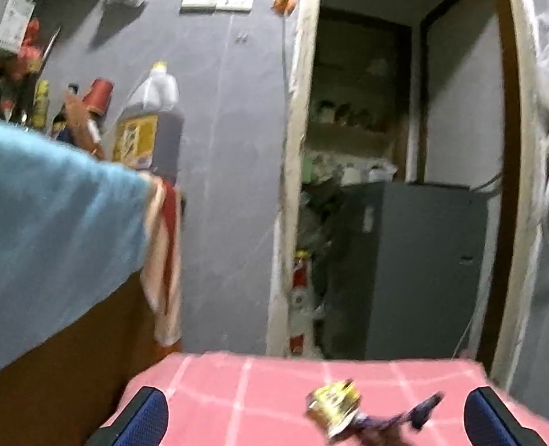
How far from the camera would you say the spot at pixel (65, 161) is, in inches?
8.3
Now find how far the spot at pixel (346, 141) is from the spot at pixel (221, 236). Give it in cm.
153.1
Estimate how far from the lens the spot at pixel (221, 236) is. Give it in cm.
76.9
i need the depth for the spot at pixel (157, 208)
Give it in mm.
475
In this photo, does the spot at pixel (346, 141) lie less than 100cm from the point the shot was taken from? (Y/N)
N
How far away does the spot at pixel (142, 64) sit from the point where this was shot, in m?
0.739
